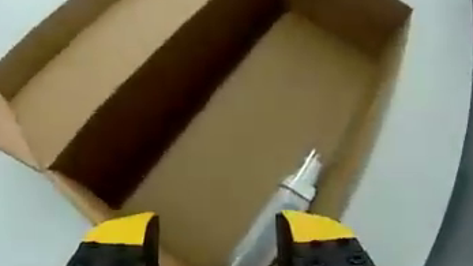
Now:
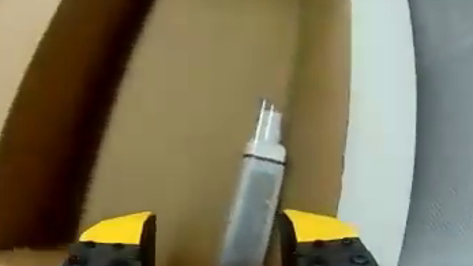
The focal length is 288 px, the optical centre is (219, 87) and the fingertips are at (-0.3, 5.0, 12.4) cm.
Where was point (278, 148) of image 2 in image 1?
[310, 188]
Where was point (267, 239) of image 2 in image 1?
[274, 257]
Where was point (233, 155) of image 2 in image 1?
[273, 187]
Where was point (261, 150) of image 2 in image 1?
[296, 186]
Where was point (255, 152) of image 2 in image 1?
[291, 186]
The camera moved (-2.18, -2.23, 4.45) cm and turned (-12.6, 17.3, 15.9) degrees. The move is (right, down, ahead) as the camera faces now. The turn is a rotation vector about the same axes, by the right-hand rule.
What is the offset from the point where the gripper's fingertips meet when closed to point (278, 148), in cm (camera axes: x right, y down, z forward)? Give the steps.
Match in image 1: (310, 188)
Lens distortion: too large to triangulate
Depth by eye ~ 18.1 cm
Right of the camera = (x - centre x) * depth / focal length = (278 - 219) * 18.1 / 288 = 3.7 cm
Down from the camera = (y - centre y) * depth / focal length = (148 - 87) * 18.1 / 288 = 3.8 cm
Offset = (right, down, depth) - fingertips = (3.7, 3.8, 18.1) - (-0.3, 5.0, 12.4) = (4.0, -1.2, 5.7) cm
Is that point where the fingertips would close? no
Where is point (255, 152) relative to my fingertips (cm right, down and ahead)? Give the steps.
Match in image 1: (291, 186)
Lens distortion: too large to triangulate
Depth by eye ~ 17.7 cm
Right of the camera = (x - centre x) * depth / focal length = (255 - 219) * 17.7 / 288 = 2.2 cm
Down from the camera = (y - centre y) * depth / focal length = (152 - 87) * 17.7 / 288 = 4.0 cm
Offset = (right, down, depth) - fingertips = (2.2, 4.0, 17.7) - (-0.3, 5.0, 12.4) = (2.5, -1.0, 5.3) cm
Is that point where the fingertips would close? no
